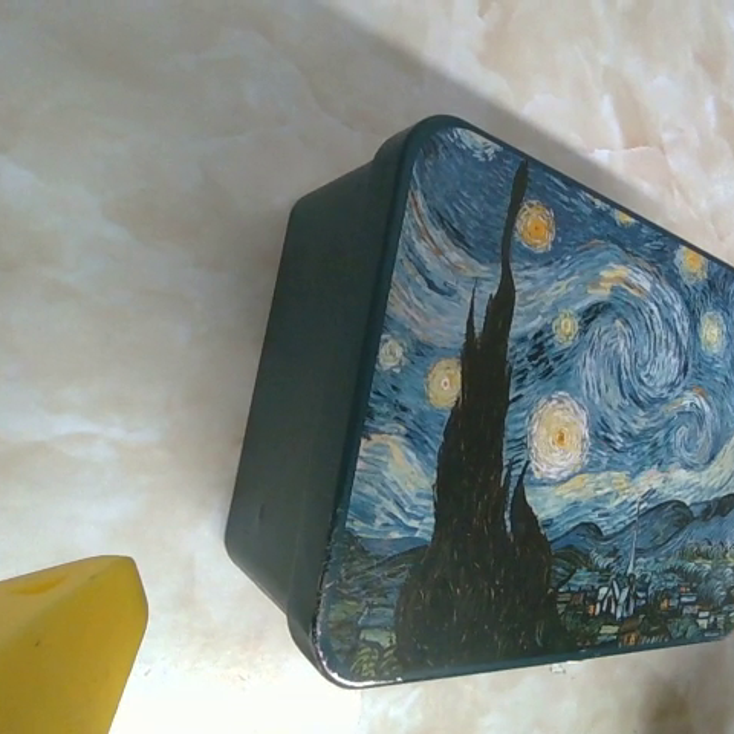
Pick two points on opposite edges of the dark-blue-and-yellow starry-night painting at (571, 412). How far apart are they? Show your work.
Actual span ≈ 12.5 cm
Edges: (519, 661), (615, 206)
Apparent span = √((615 − 519)² + (661 − 206)²) = 465 px
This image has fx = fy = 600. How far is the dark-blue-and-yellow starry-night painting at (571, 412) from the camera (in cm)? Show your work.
Depth = focal length × actual span ÷ apparent span = 600 × 12.5 ÷ 465 = 16.1 cm
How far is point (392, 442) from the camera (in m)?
0.13
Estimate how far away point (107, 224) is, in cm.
16.3
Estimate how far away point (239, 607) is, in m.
0.19
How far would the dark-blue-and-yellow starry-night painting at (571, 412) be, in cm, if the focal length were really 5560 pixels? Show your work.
Depth = focal length × actual span ÷ apparent span = 5560 × 12.5 ÷ 465 = 149.5 cm
